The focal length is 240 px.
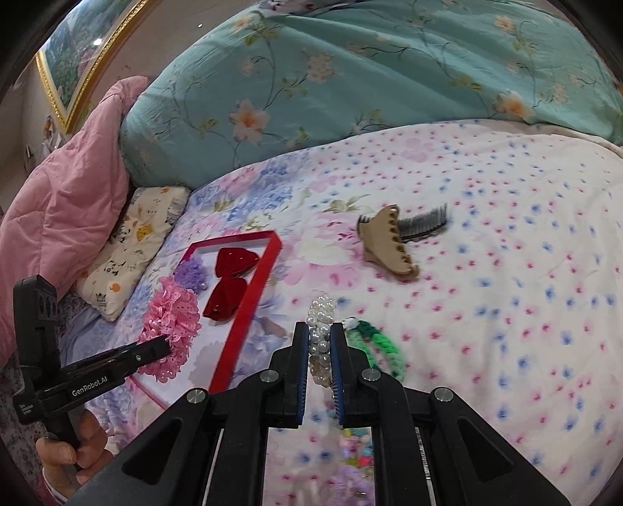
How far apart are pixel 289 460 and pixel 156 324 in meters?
0.18

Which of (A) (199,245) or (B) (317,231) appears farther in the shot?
(A) (199,245)

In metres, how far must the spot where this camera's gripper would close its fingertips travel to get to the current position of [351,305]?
0.14

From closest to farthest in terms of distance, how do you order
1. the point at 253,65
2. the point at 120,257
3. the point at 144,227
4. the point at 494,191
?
the point at 494,191, the point at 253,65, the point at 120,257, the point at 144,227

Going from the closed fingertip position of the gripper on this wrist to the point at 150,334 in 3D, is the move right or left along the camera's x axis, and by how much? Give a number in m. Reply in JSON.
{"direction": "left", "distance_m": 0.162}

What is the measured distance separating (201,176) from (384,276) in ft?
1.88

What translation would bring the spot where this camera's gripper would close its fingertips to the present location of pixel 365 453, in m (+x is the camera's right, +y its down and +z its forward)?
(0.041, 0.123, 0.026)

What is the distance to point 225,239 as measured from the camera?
395 mm

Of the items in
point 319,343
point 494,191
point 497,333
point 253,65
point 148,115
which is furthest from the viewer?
point 148,115

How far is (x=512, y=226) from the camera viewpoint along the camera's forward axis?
0.21 meters

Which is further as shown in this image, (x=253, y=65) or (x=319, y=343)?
(x=253, y=65)

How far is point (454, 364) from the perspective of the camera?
0.17 meters

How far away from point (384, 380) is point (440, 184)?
0.34 metres

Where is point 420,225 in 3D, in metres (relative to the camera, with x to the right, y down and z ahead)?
(0.136, -0.054, 0.290)

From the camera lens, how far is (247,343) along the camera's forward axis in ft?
0.91

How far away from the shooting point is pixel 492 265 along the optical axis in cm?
20.1

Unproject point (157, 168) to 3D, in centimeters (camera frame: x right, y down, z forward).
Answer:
(-49.4, -30.5, 57.9)

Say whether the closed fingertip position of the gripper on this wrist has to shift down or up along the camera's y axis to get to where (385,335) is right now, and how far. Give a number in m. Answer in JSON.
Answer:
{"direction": "down", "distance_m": 0.030}

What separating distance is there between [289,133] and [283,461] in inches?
21.48

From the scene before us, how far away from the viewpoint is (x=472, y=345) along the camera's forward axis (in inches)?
6.42

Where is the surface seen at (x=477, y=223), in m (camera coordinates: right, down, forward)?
(0.199, -0.053, 0.244)

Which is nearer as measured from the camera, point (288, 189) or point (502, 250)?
point (502, 250)

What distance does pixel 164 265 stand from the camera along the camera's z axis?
490 mm

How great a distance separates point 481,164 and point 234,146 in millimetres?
518

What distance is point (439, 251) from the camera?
0.25 metres

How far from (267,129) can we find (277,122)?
0.097 ft

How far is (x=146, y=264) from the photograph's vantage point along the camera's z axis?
20.92 inches
